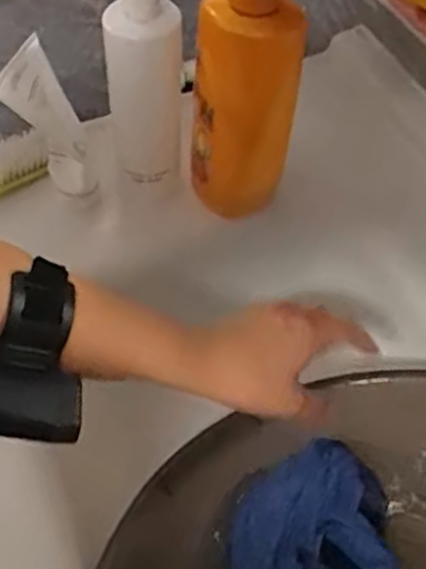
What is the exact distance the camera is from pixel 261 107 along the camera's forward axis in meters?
0.570

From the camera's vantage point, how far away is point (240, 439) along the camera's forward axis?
590 mm

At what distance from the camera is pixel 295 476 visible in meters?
0.548

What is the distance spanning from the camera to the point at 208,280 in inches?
27.74

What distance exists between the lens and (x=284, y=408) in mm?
482

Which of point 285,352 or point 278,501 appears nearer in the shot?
point 285,352

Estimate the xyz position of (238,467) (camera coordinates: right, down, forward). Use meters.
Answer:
(0.018, 0.139, 0.586)

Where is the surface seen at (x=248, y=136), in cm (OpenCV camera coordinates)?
(2.7, -11.9, 59.7)

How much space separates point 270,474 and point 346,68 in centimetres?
47.8

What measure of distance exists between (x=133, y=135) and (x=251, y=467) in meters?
0.288

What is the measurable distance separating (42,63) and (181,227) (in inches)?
7.63

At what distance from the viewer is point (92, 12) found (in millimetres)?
833

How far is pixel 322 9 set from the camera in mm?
924

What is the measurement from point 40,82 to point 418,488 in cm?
43.3

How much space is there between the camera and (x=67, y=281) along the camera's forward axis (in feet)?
1.390

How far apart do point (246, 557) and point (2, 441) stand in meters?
0.192

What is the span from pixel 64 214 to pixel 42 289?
276 mm

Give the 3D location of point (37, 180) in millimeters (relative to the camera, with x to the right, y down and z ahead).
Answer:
(-162, -97, 675)

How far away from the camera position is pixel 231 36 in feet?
1.746
